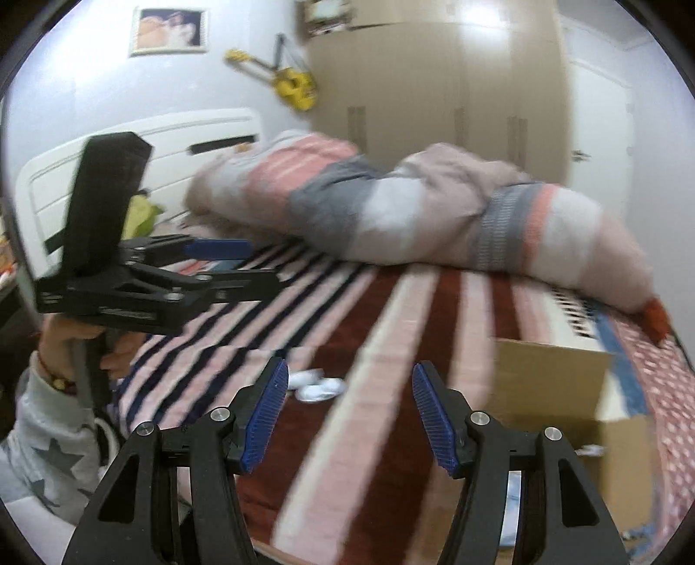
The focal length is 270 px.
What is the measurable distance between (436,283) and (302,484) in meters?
0.517

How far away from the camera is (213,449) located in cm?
6.0

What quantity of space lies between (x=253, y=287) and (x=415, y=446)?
272 mm

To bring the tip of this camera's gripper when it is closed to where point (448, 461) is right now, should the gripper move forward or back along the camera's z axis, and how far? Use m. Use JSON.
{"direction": "back", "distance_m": 0.062}

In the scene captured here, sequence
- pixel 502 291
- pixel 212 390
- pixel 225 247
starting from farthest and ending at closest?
pixel 502 291 → pixel 212 390 → pixel 225 247

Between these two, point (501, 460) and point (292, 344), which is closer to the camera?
point (501, 460)

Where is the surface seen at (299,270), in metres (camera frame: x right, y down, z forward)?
(-0.128, -0.069, 0.717)

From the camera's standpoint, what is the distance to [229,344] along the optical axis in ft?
1.566

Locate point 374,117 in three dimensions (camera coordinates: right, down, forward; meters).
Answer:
(0.224, -1.419, 1.772)

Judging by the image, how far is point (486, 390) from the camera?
33.6 cm

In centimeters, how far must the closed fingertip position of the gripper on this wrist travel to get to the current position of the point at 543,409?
20.4

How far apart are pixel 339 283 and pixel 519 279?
0.475 m

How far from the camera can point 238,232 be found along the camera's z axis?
32.76 inches

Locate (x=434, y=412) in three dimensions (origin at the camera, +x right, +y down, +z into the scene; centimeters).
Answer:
(3.2, 4.2, 8.7)

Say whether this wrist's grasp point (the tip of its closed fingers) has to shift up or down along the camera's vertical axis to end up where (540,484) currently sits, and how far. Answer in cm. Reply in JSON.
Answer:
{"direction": "down", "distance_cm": 1.8}

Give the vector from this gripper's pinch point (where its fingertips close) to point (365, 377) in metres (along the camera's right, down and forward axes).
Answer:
(0.027, 0.085, 0.261)

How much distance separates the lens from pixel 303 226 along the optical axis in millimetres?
637

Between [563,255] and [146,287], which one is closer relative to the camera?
[146,287]

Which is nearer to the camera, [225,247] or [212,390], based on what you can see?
[225,247]

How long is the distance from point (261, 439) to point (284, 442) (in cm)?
27.6

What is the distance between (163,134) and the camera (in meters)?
0.836

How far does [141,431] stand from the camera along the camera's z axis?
0.060 m

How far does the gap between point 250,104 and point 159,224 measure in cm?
109.9

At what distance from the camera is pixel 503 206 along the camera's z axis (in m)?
0.560

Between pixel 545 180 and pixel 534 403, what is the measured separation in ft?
6.812

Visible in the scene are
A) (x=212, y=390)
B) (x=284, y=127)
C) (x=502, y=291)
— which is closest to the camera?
(x=212, y=390)

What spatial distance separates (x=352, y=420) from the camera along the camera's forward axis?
33.1 cm
